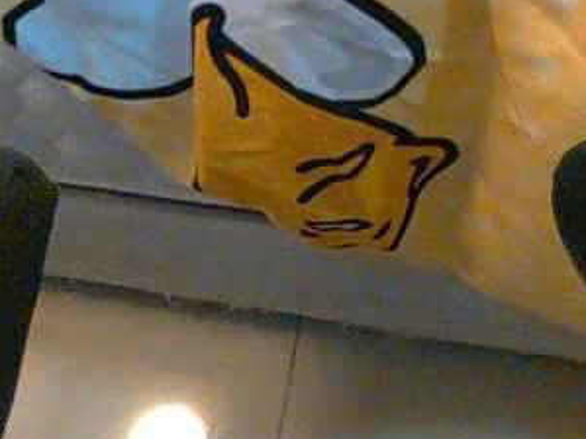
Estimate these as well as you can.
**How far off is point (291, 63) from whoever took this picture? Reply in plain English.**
That's 29.6 centimetres.

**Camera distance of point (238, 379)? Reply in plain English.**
Roughly 74.4 centimetres.

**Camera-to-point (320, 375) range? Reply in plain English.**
Its depth is about 73.8 centimetres.

